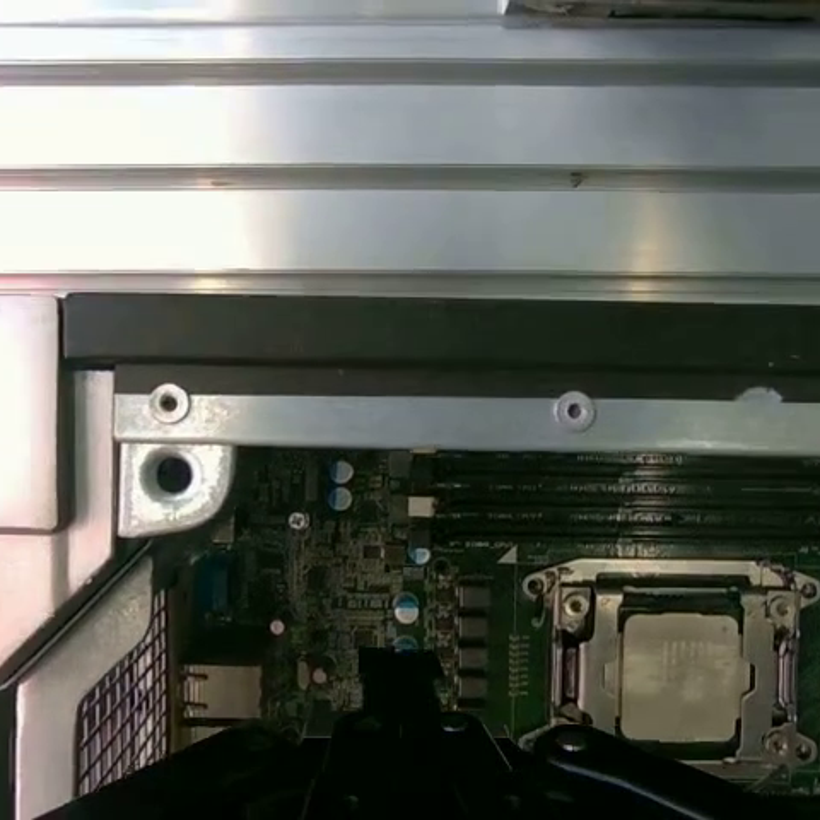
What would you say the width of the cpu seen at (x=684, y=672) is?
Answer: Probably around 4.4 cm.
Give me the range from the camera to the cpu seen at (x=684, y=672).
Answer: Around 22.7 cm.
